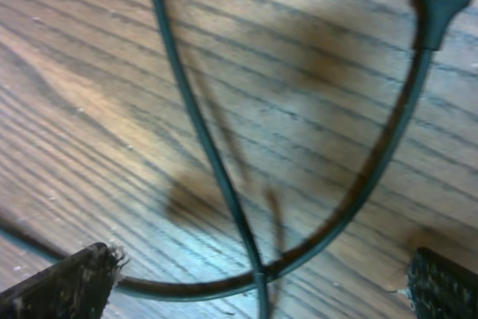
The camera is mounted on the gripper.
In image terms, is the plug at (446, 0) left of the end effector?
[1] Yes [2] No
[2] No
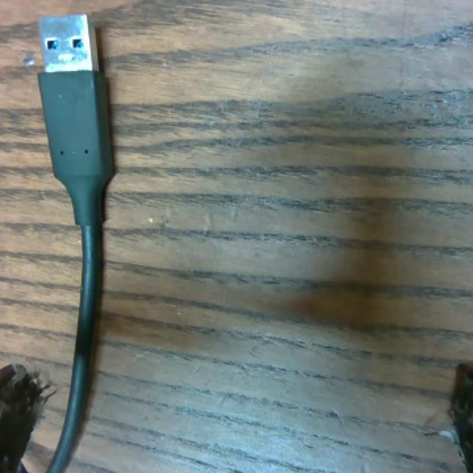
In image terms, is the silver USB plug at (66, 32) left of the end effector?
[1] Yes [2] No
[1] Yes
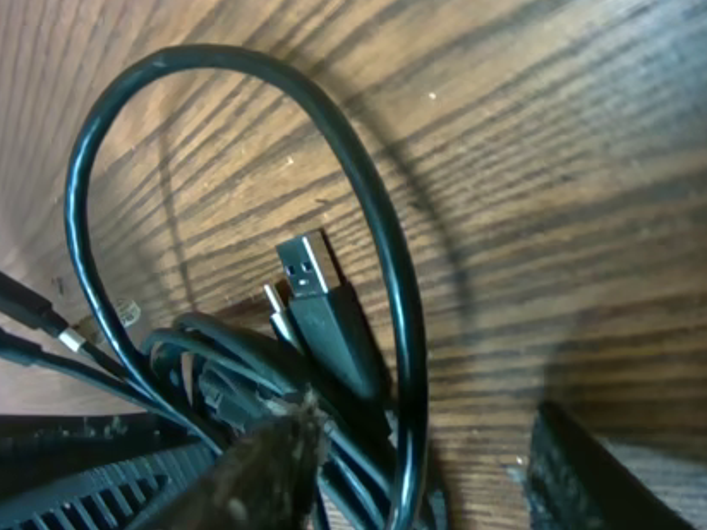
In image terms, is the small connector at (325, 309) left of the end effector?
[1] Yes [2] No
[1] Yes
